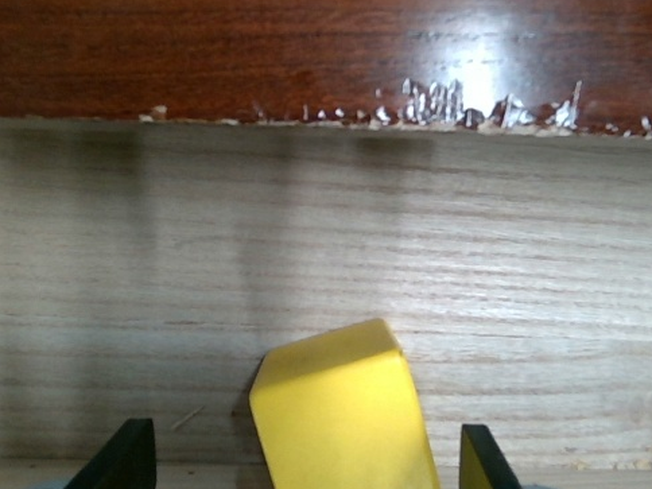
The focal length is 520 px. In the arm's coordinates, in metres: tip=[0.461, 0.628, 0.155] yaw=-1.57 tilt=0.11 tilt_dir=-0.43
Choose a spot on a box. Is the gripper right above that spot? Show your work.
Box: pixel (573, 290)
Going straight down, the gripper lands at: (312, 435)
Offset right in the picture ≈ 0.107 m
Offset up in the picture ≈ 0.039 m
Picture right, in the arm's axes = (cos(yaw), sin(yaw)) = (cos(-1.57), sin(-1.57)) = (0.001, -1.000)
Picture up, in the arm's axes = (-sin(yaw), cos(yaw)) = (1.000, 0.001)
Move = offset right × picture right + offset up × picture up = 0.107 × (0.001, -1.000) + 0.039 × (1.000, 0.001) = (0.039, -0.107) m
New position = tip + move = (0.461, 0.628) + (0.039, -0.107) = (0.500, 0.521) m
Length of the move = √(0.039² + (-0.107)²) = 0.114 m
Lined up (within 0.02 m)? 0.114 ≥ 0.02, so no
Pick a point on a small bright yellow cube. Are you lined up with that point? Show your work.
Small bright yellow cube: pixel (336, 408)
Going straight down, the gripper lands at: (312, 435)
Offset right in the picture ≈ 0.007 m
Offset up in the picture ≈ 0.011 m
Picture right, in the arm's axes = (cos(yaw), sin(yaw)) = (cos(-1.57), sin(-1.57)) = (0.001, -1.000)
Picture up, in the arm's axes = (-sin(yaw), cos(yaw)) = (1.000, 0.001)
Move = offset right × picture right + offset up × picture up = 0.007 × (0.001, -1.000) + 0.011 × (1.000, 0.001) = (0.011, -0.007) m
New position = tip + move = (0.461, 0.628) + (0.011, -0.007) = (0.472, 0.621) m
Length of the move = √(0.011² + (-0.007)²) = 0.013 m
Lined up (within 0.02 m)? 0.013 < 0.02, so yes
